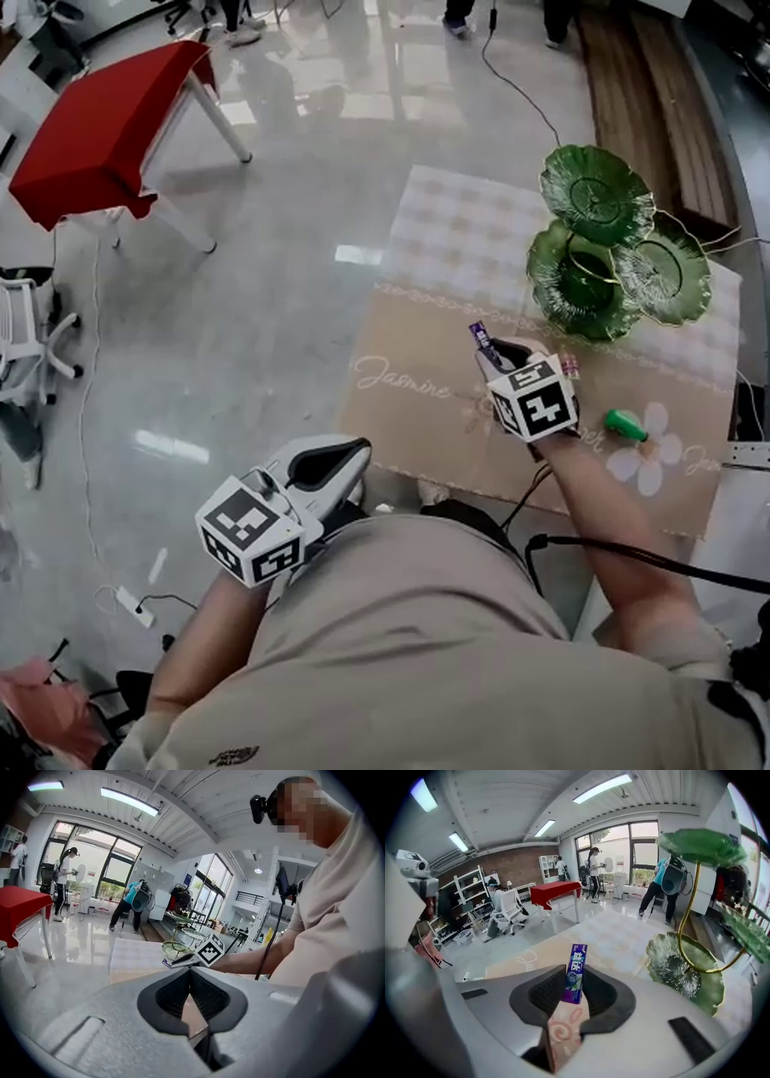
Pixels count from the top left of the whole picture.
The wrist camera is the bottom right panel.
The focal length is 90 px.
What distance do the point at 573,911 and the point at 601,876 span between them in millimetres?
1730

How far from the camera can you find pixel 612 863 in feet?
9.533

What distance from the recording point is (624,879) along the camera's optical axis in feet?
8.325

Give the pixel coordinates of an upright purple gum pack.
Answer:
(576,974)

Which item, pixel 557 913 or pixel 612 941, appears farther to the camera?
pixel 557 913

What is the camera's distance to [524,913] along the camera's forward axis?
2078mm

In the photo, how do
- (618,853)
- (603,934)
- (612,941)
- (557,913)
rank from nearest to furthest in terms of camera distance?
1. (612,941)
2. (603,934)
3. (557,913)
4. (618,853)

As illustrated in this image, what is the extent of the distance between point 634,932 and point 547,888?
47.09 inches

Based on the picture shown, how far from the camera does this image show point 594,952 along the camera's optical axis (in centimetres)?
25.1

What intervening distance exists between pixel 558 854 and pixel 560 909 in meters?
4.042

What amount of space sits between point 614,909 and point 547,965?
7.581ft

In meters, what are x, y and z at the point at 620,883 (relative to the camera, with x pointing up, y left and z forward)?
(1.192, -1.410, 2.583)

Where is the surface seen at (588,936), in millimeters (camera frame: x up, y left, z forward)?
(-51, -45, 313)

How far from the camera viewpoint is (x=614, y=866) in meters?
3.040

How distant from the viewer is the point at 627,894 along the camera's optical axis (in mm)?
2653

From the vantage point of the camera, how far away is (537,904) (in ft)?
6.107

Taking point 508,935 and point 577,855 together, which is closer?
point 508,935

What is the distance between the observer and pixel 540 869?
4.105m
